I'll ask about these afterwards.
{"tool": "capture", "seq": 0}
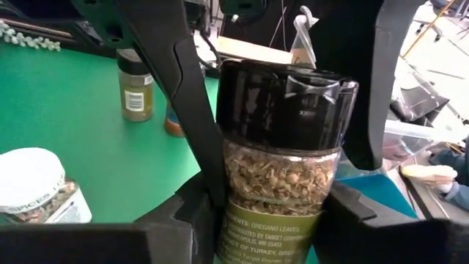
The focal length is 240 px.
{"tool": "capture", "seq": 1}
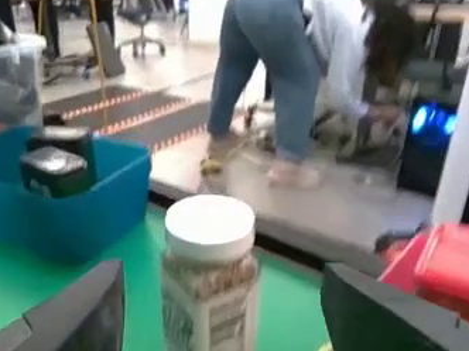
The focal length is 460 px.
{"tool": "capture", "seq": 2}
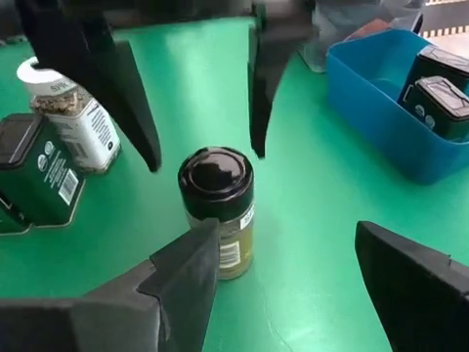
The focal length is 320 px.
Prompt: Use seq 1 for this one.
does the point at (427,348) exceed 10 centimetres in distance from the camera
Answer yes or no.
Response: No

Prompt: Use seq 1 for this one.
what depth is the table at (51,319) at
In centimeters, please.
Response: 6.9 centimetres

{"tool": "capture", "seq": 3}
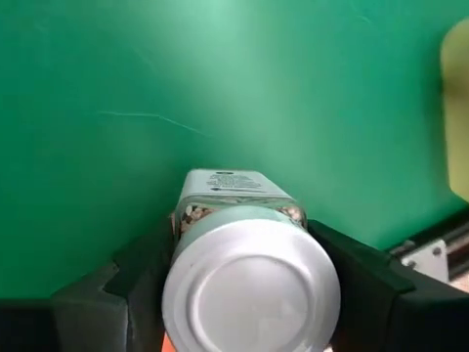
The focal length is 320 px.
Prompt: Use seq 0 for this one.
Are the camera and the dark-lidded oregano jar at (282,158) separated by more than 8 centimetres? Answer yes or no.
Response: No

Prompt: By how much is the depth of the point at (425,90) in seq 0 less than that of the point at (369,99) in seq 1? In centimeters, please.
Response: 264.1 centimetres

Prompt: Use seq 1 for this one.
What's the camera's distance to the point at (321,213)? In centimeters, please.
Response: 216.0 centimetres

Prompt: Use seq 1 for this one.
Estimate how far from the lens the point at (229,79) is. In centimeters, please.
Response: 245.5 centimetres

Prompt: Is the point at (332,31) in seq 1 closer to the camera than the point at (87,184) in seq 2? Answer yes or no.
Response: No

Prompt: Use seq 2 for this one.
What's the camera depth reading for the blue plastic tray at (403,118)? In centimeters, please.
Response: 28.5 centimetres

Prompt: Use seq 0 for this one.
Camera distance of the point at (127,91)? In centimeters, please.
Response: 27.8 centimetres

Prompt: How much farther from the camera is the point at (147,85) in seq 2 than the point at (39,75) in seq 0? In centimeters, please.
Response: 12.1 centimetres

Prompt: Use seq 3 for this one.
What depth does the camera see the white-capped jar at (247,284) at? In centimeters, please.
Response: 7.3 centimetres

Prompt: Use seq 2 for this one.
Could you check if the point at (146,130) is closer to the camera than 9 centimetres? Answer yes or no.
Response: No

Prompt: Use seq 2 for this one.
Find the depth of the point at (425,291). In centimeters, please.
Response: 6.6 centimetres

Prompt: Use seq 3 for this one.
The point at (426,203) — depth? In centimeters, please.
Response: 33.3 centimetres

